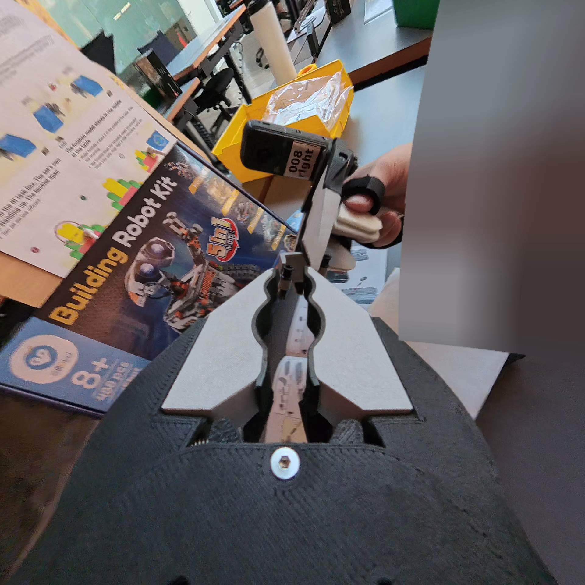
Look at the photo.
[request] What depth would a depth sensor at the camera report for the blank white sheet at pixel (449, 373) (inches)?
[reply] approximately 9.0 in
[request] What depth would a depth sensor at the camera report for the blue robot kit box at pixel (158, 253) (inches)?
[reply] approximately 11.4 in
[request] What depth would a depth sensor at the camera report for the grey table at pixel (380, 126) (inches)?
[reply] approximately 20.4 in
[request] What depth would a depth sensor at the camera report for the printed sheet at pixel (63, 142) (inches)?
[reply] approximately 12.3 in
[request] What depth would a depth sensor at the camera report for pixel (65, 324) (inches)?
[reply] approximately 9.5 in
[request] What depth would a depth sensor at the camera report for pixel (410, 39) (inches)?
[reply] approximately 24.1 in
[request] How distant is the grey table at pixel (380, 126) from the blank white sheet at pixel (449, 373) (inches)?
[reply] approximately 20.3 in
